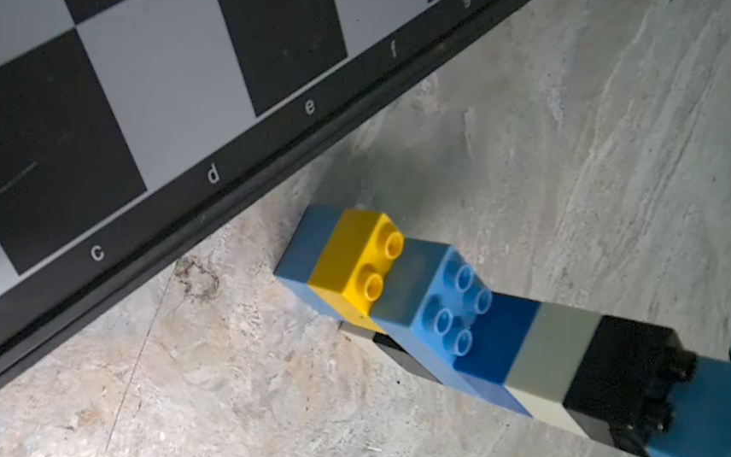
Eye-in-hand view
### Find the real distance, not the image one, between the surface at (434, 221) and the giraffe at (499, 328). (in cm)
8.4 centimeters.

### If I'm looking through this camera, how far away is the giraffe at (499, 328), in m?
0.229 meters.

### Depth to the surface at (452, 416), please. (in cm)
33.7 centimeters.

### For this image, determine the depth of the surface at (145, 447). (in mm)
194 millimeters.

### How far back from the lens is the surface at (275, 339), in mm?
236 millimeters.

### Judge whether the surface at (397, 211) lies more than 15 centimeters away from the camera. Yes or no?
Yes.

